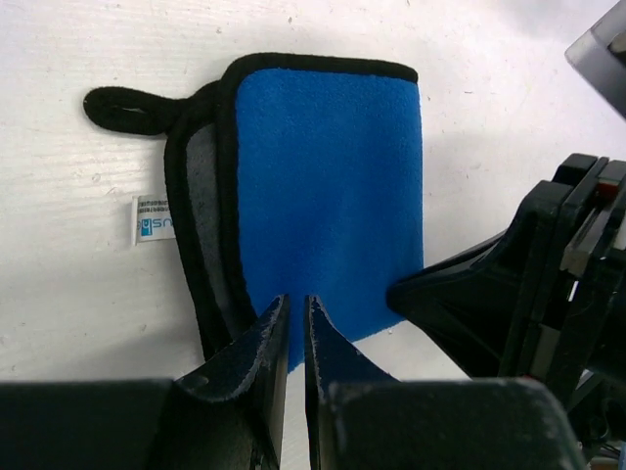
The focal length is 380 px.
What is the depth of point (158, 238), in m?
0.173
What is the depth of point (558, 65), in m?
0.379
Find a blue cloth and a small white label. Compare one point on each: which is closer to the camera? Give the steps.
Blue cloth: pixel (329, 173), depth ≈ 20.0 cm
Small white label: pixel (153, 224), depth ≈ 17.1 cm
Compare the depths: 17.1 < 20.0
Answer: small white label
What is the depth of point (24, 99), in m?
0.146
